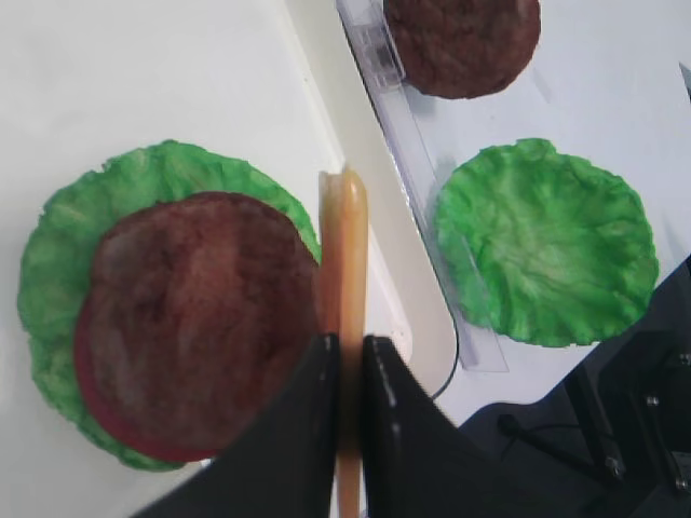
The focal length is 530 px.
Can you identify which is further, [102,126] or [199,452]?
[102,126]

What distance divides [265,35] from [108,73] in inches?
3.11

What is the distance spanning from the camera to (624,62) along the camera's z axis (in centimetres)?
48.6

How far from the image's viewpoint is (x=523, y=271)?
294 millimetres

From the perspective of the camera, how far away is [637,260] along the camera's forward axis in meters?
0.253

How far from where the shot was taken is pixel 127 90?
21.8cm

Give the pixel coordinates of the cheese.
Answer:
(343, 248)

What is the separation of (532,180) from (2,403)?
247mm

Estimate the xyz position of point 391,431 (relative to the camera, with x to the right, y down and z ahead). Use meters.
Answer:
(0.007, 0.029, 0.079)

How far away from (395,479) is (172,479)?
17.0 cm

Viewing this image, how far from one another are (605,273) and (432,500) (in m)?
0.238

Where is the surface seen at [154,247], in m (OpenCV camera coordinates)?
(-0.063, 0.004, 0.174)

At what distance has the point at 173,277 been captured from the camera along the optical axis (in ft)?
0.581

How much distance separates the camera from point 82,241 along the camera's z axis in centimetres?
18.1

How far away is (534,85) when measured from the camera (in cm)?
39.8

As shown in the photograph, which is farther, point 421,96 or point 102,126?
point 421,96

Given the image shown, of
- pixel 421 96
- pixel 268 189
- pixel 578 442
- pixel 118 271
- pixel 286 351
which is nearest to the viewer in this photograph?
pixel 118 271

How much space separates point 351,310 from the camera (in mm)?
108
